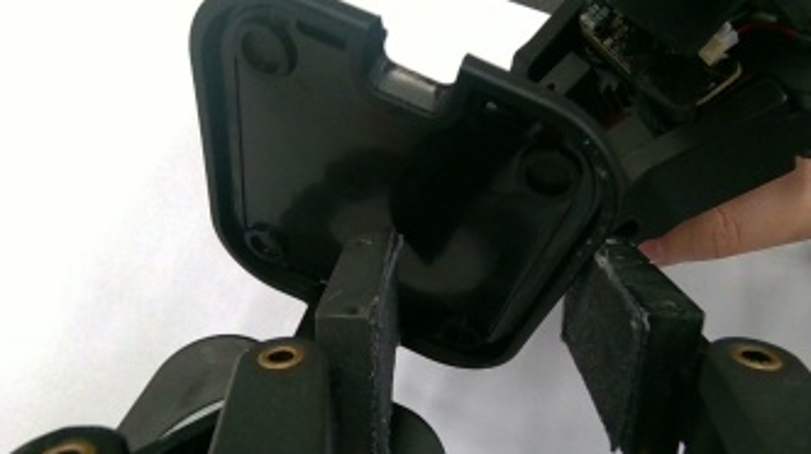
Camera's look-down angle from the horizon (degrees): 59 deg
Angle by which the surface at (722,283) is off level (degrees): 0 deg
